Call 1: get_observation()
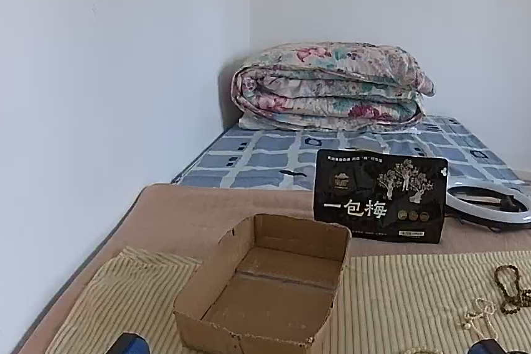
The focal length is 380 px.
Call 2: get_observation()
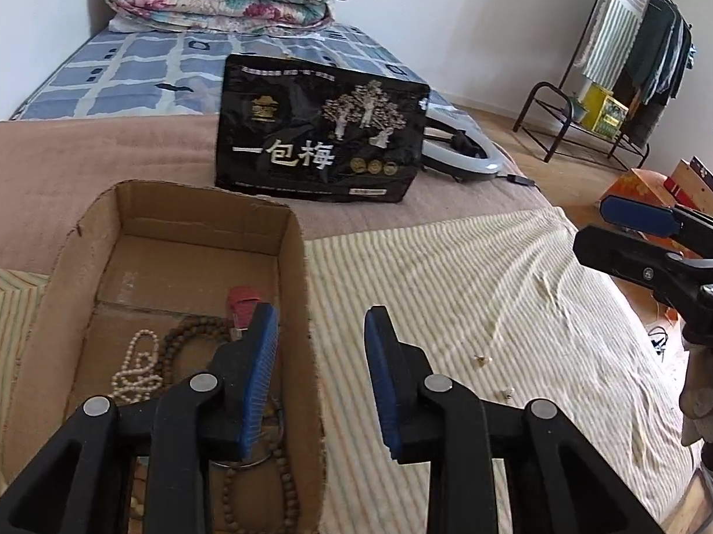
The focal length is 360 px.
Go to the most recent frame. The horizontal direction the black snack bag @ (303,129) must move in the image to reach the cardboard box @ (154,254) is left.
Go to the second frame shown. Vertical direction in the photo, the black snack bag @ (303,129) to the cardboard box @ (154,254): down.
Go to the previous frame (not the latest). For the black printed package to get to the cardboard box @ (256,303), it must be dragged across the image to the left.
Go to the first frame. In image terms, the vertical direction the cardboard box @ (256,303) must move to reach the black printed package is up.
